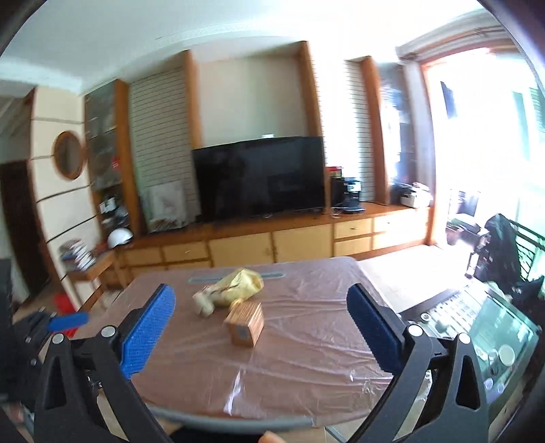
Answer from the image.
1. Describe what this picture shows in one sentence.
A gripper with blue-edged black fingers reaches toward a patterned tabletop holding a small brown box and a crumpled yellowish item, in a bright room with a screen and low cabinets at the back.
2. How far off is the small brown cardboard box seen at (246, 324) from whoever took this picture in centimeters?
32
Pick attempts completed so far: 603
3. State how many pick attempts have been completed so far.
603 pick attempts have been completed so far.
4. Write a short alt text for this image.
Wrist-camera view of a gripper over a table in a bright living room.
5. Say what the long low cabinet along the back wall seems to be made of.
It seems to be made of wood.
